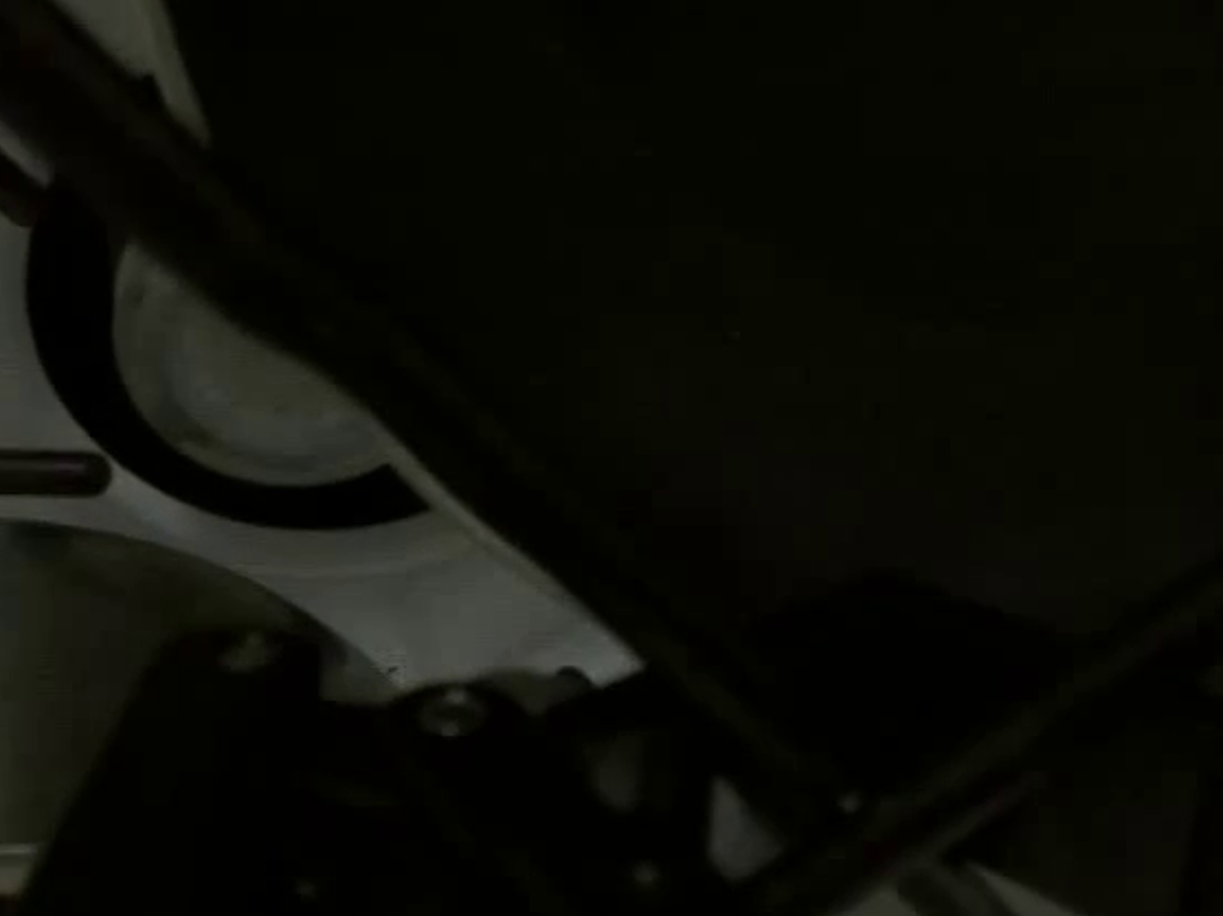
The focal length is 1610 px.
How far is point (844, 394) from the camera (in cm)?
22.0
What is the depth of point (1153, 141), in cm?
21.1
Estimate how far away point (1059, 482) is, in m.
0.228
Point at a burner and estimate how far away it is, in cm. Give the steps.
Pixel: (214, 418)
Edges: (27, 280), (361, 527)
Apparent size = √((361 - 27)² + (527 - 280)²) = 415 px
Actual size ≈ 7.6 cm
Distance from the camera = focal length × actual size / apparent size = 1610 × 7.6 / 415 = 29.5 cm
